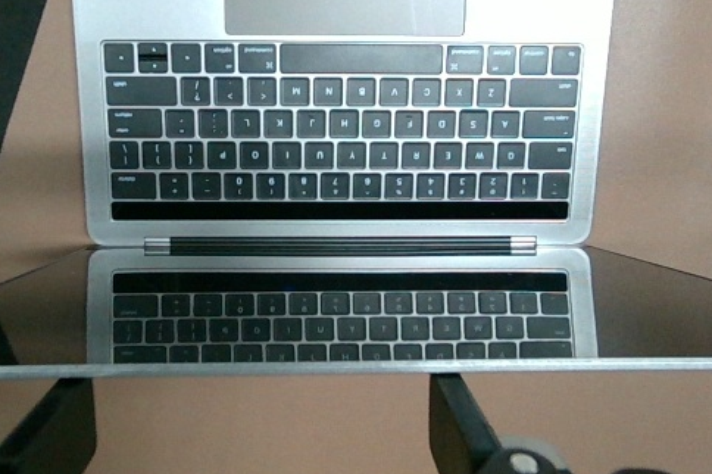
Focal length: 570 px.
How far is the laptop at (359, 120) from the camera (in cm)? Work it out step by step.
Real span ≈ 30.1 cm
Opposite edges: (81, 117), (599, 123)
Span in pixels = √((599 − 81)² + (123 − 117)²) = 518 px
Distance from the camera = focal length × real span ÷ span in pixels = 570 × 30.1 ÷ 518 = 33.1 cm
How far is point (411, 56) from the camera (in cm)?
32.3
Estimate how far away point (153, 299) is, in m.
0.247
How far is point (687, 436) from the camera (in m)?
0.378
